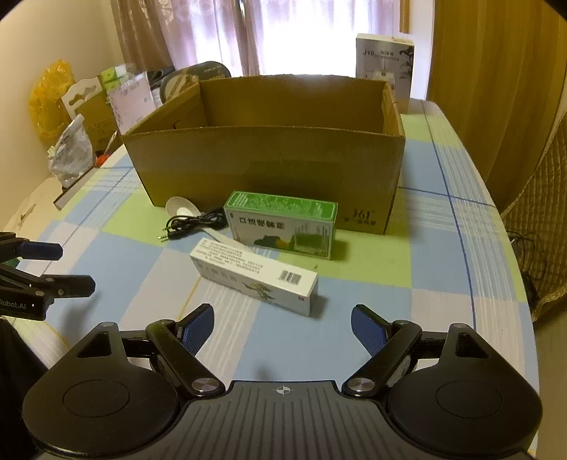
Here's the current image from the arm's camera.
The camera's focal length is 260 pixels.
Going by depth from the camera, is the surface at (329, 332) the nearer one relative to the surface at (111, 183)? Yes
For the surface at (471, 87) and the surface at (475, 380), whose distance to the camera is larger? surface at (471, 87)
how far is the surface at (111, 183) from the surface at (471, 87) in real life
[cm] 96
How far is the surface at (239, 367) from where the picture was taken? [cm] 21
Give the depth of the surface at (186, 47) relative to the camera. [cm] 128
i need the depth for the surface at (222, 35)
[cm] 118
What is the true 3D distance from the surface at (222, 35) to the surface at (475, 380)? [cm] 174
